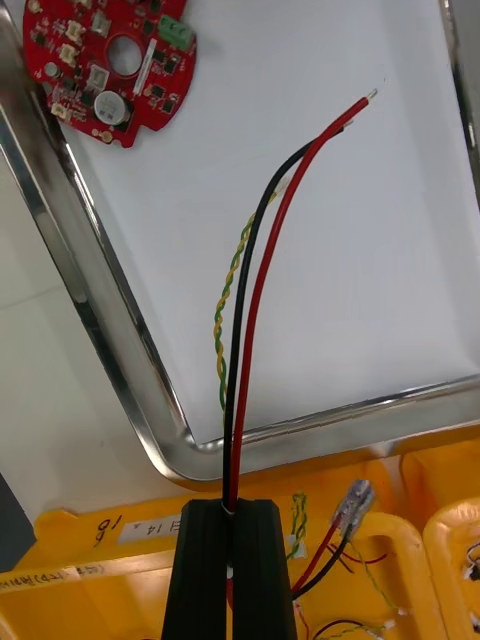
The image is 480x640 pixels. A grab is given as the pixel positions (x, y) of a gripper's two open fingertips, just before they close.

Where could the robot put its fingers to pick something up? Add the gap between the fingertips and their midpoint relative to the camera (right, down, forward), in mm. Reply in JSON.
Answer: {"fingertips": [[256, 187], [311, 222]], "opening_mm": 33, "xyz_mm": [27, -58, 201]}

